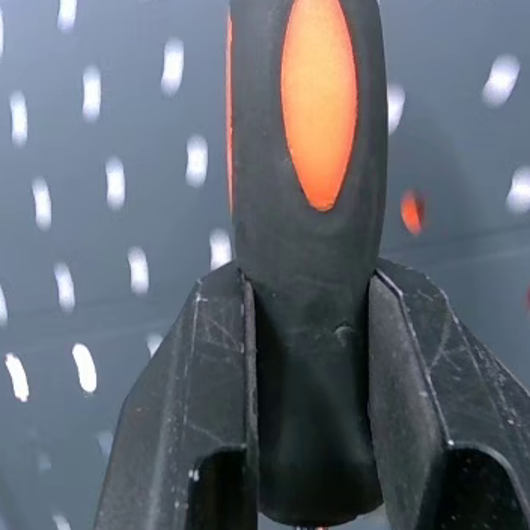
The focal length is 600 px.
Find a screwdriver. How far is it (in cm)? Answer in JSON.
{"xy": [304, 202], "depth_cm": 8.0}
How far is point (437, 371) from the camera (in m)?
0.07
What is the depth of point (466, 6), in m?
0.13
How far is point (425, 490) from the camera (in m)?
0.06
